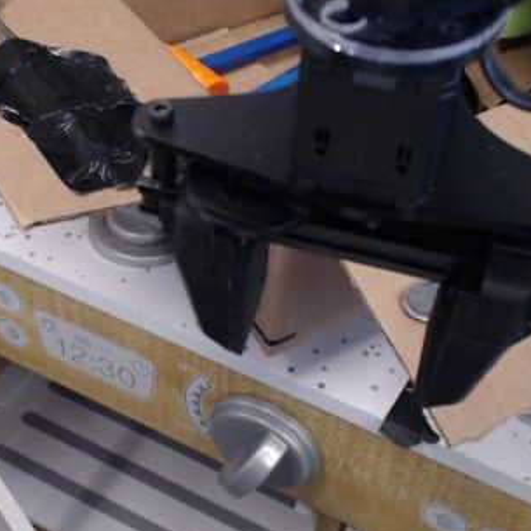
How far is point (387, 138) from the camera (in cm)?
20.1
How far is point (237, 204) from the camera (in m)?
0.24
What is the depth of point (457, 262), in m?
0.23
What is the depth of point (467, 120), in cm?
23.0
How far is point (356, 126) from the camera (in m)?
0.20
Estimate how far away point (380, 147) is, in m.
0.20
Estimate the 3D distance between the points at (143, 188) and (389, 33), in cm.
8.4
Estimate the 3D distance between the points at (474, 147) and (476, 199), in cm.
1.5
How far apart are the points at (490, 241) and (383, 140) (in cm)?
4.6
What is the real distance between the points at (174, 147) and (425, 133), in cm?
5.7
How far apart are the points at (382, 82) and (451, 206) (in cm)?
3.6
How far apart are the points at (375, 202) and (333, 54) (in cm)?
4.4
